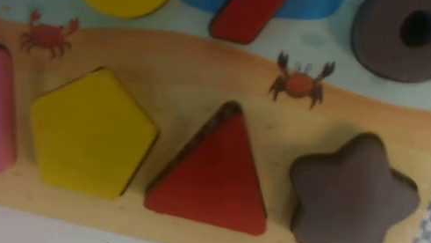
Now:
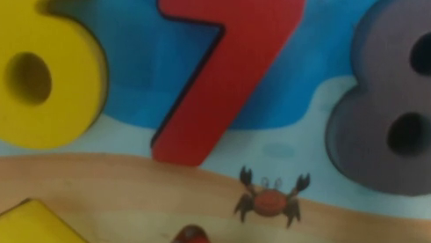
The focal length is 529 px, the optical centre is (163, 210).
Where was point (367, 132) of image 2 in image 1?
[384, 24]
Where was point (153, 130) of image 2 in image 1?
[212, 14]
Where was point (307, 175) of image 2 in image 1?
[333, 63]
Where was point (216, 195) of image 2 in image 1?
[256, 75]
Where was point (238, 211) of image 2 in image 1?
[272, 91]
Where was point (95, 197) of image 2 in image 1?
[156, 70]
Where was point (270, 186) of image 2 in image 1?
[302, 70]
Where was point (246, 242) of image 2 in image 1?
[275, 119]
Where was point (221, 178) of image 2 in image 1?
[262, 60]
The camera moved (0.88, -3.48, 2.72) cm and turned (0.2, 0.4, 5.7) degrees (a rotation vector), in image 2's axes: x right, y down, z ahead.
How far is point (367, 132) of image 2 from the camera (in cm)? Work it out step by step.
Same point in image 1: (384, 24)
Lens distortion: small
With the camera's turn undone = (384, 24) rotated by (-0.2, -0.4, -5.7) degrees = (360, 6)
Disparity in y = 6 - 132 = -126 px
Pixels from centre = 6 - 210 = -204 px
Depth = (focal length × move down - pixels from centre × move ahead) / disparity = (529 × (-3.48) - (-204) × 2.72) / (-126) = (-1840.92 - (-554.88)) / (-126) = -1286.04 / (-126) = 10.2 cm
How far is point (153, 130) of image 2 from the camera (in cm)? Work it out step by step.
Same point in image 1: (212, 14)
Lens distortion: small
With the camera's turn undone = (212, 14) rotated by (-0.2, -0.4, -5.7) degrees = (189, 12)
Disparity in y = 12 - 130 = -118 px
Pixels from centre = 12 - 210 = -198 px
Depth = (focal length × move down - pixels from centre × move ahead) / disparity = (529 × (-3.48) - (-198) × 2.72) / (-118) = (-1840.92 - (-538.56)) / (-118) = -1302.36 / (-118) = 11.0 cm
